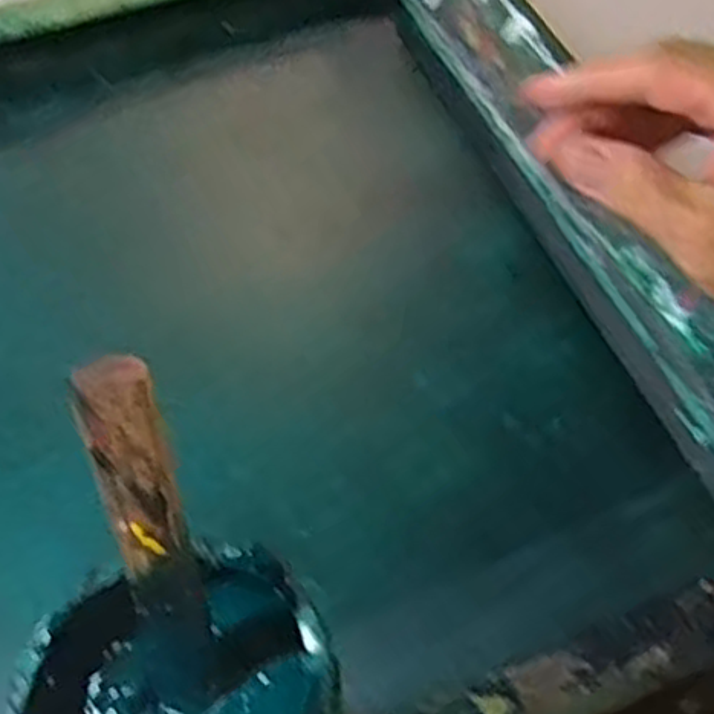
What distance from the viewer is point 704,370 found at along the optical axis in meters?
0.581

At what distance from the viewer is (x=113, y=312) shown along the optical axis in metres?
0.692

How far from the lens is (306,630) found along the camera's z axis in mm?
283

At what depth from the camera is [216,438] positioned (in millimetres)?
632

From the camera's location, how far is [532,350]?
651 millimetres

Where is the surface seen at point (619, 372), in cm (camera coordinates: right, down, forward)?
(17.5, 1.0, 64.0)

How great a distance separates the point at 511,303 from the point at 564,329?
4.1 centimetres

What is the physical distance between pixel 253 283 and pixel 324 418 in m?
0.127

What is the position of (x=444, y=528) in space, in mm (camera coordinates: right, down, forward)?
(53, 104, 589)

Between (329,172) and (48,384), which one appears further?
(329,172)

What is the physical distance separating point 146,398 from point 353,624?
1.211 ft

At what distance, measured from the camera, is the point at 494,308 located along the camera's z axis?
0.672 m

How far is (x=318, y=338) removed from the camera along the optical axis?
67.9 centimetres

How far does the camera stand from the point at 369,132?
76.9 cm

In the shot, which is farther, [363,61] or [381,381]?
[363,61]

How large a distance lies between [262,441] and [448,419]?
121mm

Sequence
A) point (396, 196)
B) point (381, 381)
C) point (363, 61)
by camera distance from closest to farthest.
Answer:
point (381, 381) < point (396, 196) < point (363, 61)

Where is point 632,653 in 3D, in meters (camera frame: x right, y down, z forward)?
(0.143, 0.154, 0.501)

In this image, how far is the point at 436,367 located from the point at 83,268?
26.8cm

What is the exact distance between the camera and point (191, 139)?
2.544ft

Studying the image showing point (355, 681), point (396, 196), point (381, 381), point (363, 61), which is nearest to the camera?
point (355, 681)

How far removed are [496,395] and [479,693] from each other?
208 millimetres

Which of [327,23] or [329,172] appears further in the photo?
[327,23]
